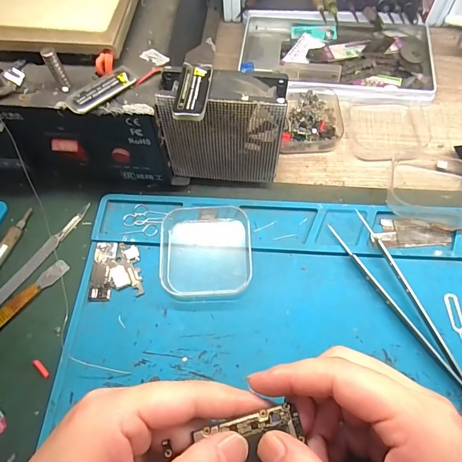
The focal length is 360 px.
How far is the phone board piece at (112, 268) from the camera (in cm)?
26.3
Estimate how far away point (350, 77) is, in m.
0.34
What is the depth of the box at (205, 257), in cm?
26.1
